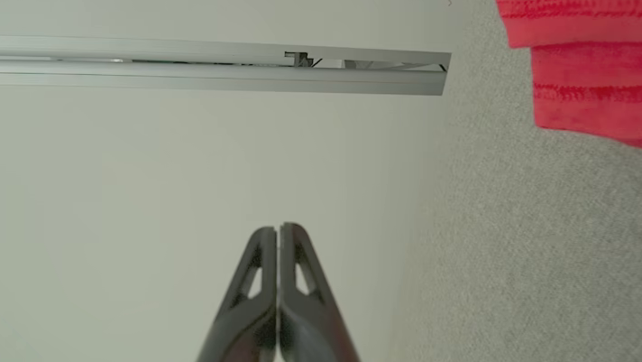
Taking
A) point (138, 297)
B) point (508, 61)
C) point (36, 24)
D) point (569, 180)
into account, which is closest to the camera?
point (569, 180)

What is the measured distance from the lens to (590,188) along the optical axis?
19.8cm

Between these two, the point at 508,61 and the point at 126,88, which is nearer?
the point at 508,61

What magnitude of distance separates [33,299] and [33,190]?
257 millimetres

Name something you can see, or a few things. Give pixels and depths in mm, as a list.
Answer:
- metal rail (76, 65): 668 mm

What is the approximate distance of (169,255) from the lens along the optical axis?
82.5cm

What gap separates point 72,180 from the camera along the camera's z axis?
0.743m

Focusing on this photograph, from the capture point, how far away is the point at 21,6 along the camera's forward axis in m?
0.627

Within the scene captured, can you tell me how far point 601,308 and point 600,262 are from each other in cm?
1.8

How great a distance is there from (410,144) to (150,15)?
455 mm

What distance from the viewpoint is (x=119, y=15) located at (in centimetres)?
64.6

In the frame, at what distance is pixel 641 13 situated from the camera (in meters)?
0.133

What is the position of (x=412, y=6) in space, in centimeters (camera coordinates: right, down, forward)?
(12.9, -25.1, 66.5)

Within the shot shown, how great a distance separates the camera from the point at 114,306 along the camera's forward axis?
864 mm

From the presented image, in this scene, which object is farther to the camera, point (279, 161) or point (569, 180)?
point (279, 161)

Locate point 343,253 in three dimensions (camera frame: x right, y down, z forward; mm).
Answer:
(39, 136, 839)

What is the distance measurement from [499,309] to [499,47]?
15.7 centimetres

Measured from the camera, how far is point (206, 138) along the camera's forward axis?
73.2 centimetres
